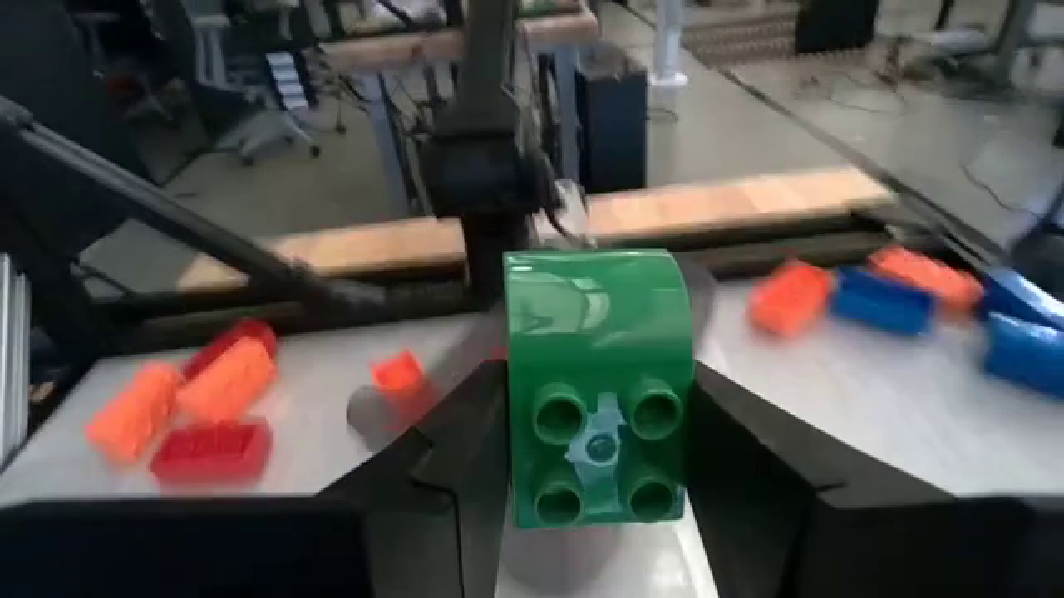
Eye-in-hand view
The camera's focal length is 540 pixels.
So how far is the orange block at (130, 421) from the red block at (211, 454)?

7.5 cm

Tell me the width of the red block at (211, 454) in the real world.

3.6 cm

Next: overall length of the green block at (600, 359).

4.7 cm

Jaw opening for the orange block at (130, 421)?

3.6 cm

